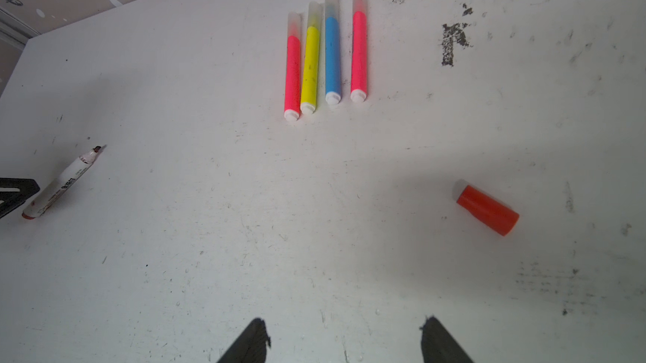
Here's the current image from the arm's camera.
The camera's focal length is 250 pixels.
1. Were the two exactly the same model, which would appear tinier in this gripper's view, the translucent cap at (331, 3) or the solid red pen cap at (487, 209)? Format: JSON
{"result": "the translucent cap"}
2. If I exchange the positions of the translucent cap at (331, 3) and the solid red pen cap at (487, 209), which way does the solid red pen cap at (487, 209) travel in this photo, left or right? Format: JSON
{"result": "left"}
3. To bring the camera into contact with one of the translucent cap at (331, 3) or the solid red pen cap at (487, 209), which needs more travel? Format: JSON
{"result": "the translucent cap"}
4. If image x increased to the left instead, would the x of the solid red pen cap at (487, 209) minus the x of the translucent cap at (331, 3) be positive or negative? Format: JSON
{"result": "negative"}
